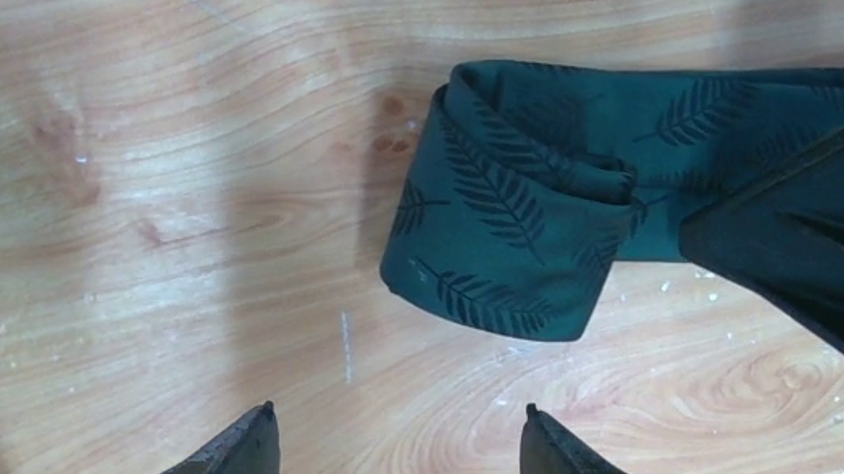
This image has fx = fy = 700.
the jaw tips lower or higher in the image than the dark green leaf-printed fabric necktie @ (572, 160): lower
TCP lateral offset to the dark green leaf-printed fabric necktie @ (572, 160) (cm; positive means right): +4
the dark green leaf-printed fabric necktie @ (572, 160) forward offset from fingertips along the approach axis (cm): 6
